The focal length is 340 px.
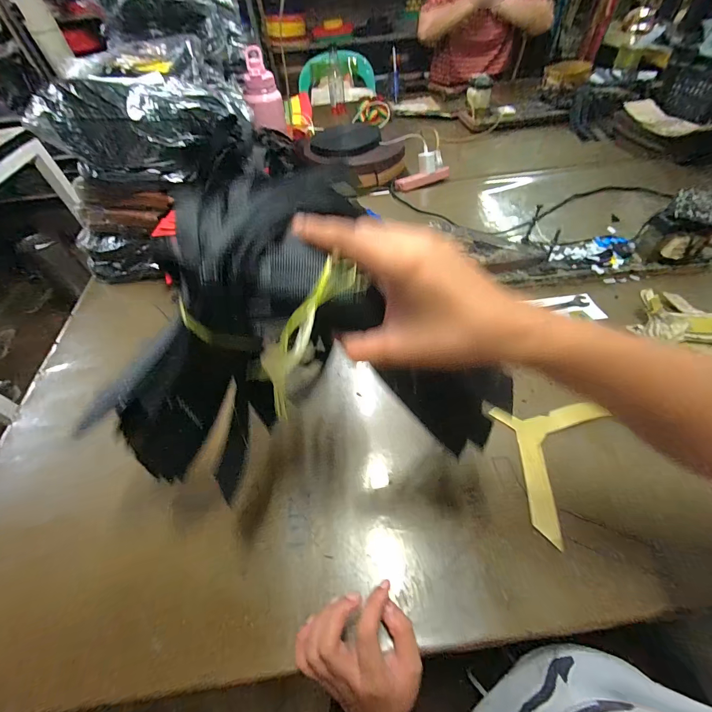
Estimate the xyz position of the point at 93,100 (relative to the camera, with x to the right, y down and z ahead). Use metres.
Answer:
(-0.397, -0.386, 0.509)

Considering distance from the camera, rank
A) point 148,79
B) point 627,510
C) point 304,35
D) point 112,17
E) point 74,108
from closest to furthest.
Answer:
point 627,510 < point 74,108 < point 148,79 < point 112,17 < point 304,35

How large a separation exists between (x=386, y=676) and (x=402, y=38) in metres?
2.945

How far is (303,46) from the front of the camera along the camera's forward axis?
214.6cm

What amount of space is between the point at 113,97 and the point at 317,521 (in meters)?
0.679

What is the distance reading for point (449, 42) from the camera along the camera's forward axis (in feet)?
4.859

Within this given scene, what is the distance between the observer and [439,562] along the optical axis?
357 mm

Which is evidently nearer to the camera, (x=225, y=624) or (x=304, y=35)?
(x=225, y=624)

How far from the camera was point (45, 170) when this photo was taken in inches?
56.09

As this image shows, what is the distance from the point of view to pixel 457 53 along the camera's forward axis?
150.2 centimetres

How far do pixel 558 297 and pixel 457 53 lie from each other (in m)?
1.546

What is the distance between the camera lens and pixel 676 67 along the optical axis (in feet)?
3.144

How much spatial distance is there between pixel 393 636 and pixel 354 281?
0.305 meters

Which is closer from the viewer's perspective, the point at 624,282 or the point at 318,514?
the point at 318,514

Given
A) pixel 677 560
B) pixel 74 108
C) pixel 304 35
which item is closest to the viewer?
pixel 677 560

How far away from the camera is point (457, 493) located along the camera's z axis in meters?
0.392

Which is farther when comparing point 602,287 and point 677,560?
point 602,287

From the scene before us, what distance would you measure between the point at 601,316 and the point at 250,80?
914 mm

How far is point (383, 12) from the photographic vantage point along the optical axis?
6.788 feet

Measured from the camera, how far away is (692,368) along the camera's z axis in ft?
1.616

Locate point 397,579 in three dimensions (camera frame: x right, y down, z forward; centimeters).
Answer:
(4.3, 23.0, 34.7)

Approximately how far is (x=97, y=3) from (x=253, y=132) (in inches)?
27.13

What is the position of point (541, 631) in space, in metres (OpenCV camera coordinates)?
(0.174, 0.259, 0.317)
